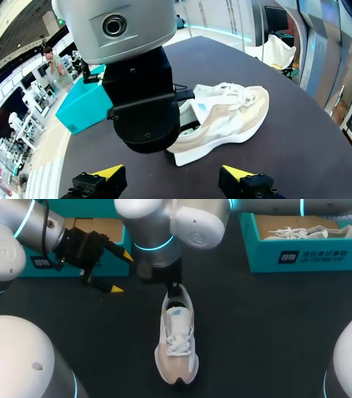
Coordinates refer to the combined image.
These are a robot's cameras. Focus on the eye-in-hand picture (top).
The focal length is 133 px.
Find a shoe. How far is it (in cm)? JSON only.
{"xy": [225, 120], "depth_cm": 23.5}
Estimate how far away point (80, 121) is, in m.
0.463
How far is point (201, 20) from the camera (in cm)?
415.9
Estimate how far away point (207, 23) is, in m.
3.972
